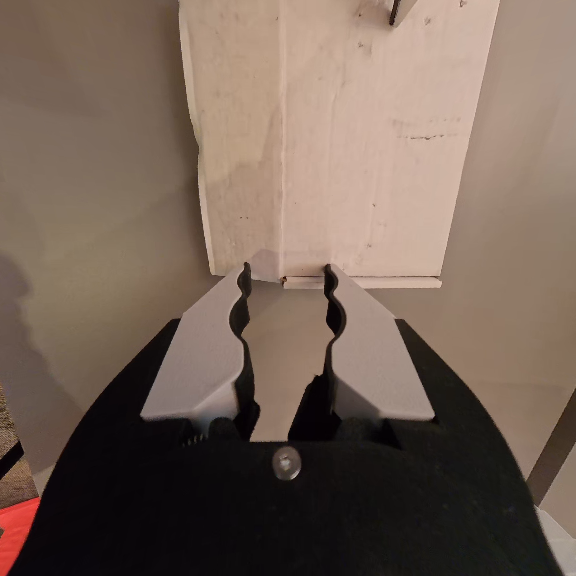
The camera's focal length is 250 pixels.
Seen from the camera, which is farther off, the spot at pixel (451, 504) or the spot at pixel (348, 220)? the spot at pixel (348, 220)
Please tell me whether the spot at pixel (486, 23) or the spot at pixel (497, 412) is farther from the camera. the spot at pixel (497, 412)
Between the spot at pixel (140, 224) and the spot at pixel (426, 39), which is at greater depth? the spot at pixel (140, 224)
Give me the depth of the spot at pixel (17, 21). 5.4 inches
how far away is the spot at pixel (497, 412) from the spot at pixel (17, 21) 19.9 inches
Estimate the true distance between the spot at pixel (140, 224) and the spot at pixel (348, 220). 5.6 inches
